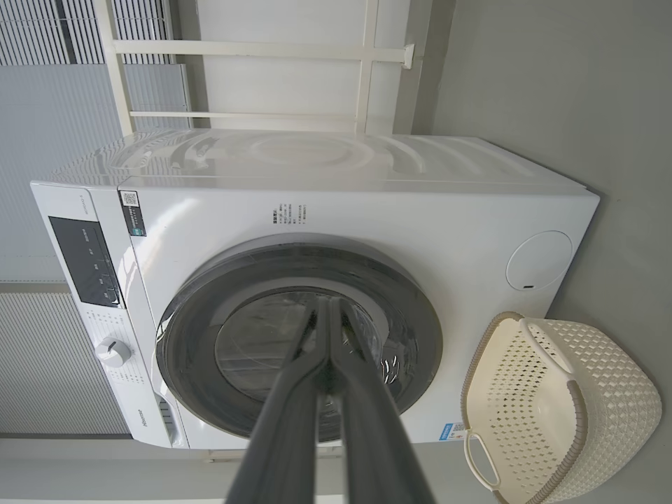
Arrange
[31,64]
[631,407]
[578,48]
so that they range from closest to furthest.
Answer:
1. [631,407]
2. [578,48]
3. [31,64]

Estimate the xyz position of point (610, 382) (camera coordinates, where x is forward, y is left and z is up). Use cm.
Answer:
(37.6, -29.4, -14.0)

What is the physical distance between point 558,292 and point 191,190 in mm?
580

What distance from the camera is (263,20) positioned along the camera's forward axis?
1.00 metres

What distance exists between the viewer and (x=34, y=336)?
4.461 ft

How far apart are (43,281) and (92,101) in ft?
2.42

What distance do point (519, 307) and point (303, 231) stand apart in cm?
37.4

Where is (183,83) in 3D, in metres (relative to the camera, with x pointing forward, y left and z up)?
(1.032, 0.472, 0.520)

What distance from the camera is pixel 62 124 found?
3.356 feet

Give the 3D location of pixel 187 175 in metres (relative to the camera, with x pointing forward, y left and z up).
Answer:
(0.445, 0.197, 0.101)

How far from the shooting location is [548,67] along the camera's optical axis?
60.0 cm

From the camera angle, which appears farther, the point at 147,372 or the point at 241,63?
the point at 241,63

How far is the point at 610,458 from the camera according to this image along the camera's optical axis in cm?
39.1

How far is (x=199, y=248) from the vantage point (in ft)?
1.50

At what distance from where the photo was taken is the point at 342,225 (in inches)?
18.27

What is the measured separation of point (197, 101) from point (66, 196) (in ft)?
2.63

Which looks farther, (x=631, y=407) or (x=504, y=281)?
(x=504, y=281)

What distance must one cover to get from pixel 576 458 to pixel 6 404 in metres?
2.23

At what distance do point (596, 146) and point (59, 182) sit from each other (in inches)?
28.67

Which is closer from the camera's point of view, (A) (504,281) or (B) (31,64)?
(A) (504,281)

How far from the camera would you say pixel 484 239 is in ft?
1.63

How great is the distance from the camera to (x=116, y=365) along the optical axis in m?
0.53

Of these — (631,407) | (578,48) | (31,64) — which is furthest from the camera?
(31,64)
